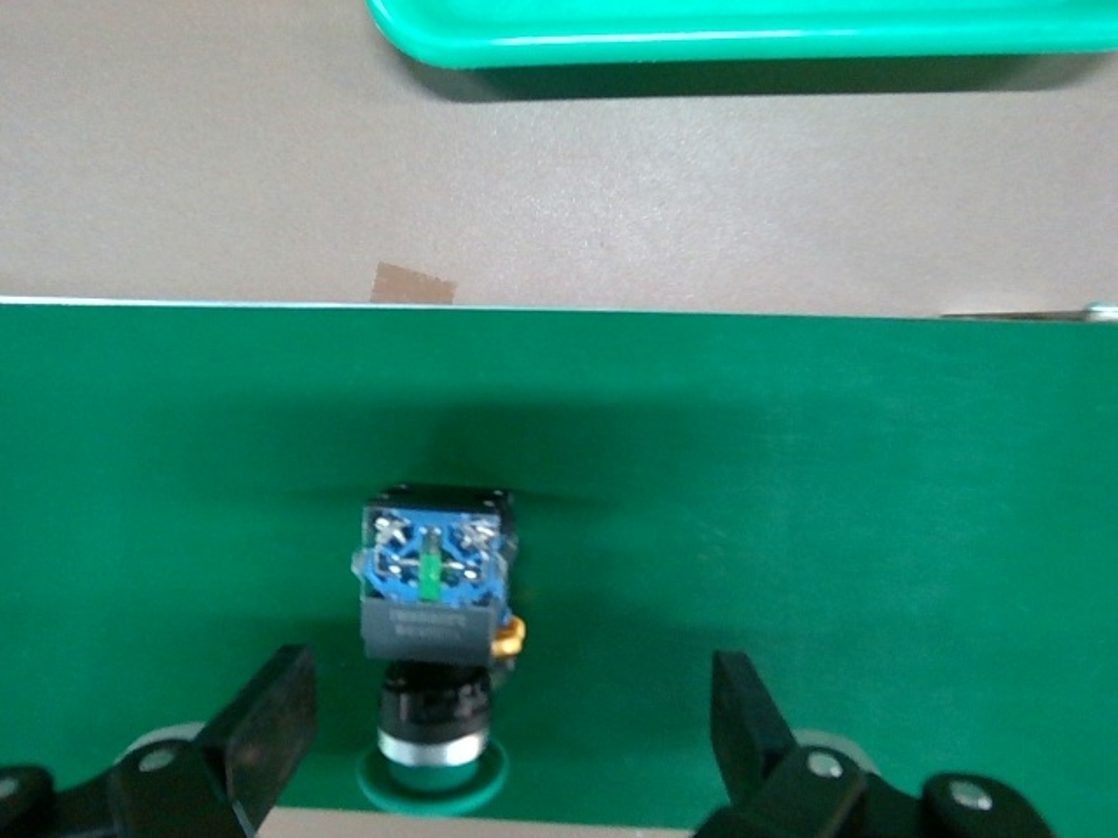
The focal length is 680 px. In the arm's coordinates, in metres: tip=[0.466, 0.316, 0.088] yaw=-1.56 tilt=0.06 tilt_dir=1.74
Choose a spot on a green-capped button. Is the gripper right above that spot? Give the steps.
Green-capped button: pixel (430, 631)
Going straight down, the gripper lands at: (524, 642)
Gap right in the image ≈ -0.019 m
Gap up in the image ≈ 0.013 m
Image right, in the arm's axes = (cos(yaw), sin(yaw)) = (cos(-1.56), sin(-1.56)) = (0.011, -1.000)
Image up, in the arm's axes = (-sin(yaw), cos(yaw)) = (1.000, 0.011)
Move = gap right × image right + gap up × image up = -0.019 × (0.011, -1.000) + 0.013 × (1.000, 0.011) = (0.013, 0.019) m
New position = tip + move = (0.466, 0.316) + (0.013, 0.019) = (0.479, 0.335) m
Length of the move = √(0.013² + 0.019²) = 0.023 m
Lined up (within 0.02 m)? 0.023 ≥ 0.02, so no
